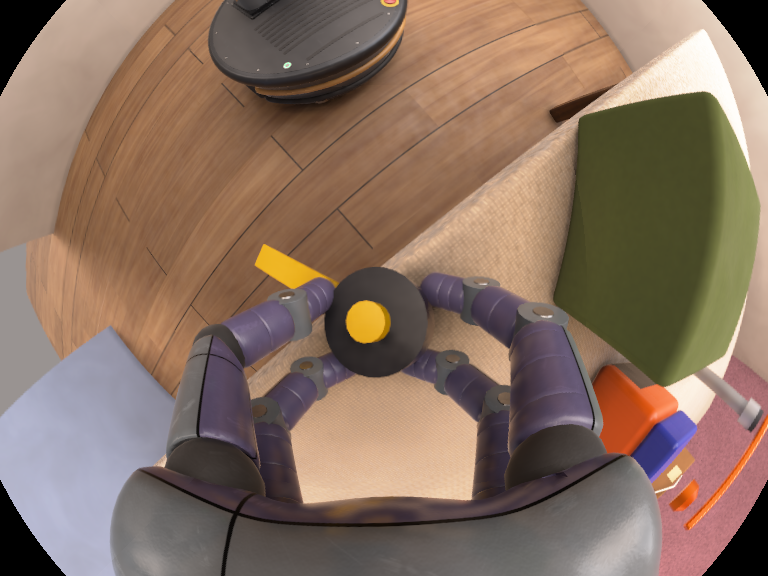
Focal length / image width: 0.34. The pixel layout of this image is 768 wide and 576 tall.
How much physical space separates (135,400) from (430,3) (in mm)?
2345

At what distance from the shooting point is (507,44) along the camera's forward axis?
1.970 feet

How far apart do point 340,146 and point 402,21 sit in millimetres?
451

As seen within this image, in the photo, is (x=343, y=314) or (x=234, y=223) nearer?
(x=343, y=314)

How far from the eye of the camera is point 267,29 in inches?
15.26

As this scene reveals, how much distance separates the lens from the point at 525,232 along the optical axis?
145 millimetres

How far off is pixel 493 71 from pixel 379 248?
81.0 centimetres

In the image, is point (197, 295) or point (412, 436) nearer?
point (412, 436)

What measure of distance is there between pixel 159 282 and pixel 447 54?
4.959ft

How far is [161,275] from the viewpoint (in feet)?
2.833

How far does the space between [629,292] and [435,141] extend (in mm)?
825

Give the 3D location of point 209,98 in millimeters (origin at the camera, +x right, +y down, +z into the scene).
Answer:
(-668, -726, 639)

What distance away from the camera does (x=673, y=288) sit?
0.200ft

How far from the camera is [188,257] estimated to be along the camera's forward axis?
0.846m

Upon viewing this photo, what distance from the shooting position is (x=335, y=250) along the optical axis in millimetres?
867

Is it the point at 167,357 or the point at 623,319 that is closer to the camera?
the point at 623,319

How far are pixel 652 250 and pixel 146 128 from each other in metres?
1.472

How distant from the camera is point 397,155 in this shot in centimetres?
76.7

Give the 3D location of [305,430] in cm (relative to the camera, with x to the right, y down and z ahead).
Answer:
(-6.9, 12.5, 19.6)

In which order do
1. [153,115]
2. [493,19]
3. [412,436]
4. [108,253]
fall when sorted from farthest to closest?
1. [108,253]
2. [153,115]
3. [493,19]
4. [412,436]

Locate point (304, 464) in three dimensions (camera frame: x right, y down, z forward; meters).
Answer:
(-0.082, 0.183, 0.216)

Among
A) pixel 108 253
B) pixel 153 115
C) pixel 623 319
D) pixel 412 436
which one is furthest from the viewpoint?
pixel 108 253

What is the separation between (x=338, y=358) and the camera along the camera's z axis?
0.131 m
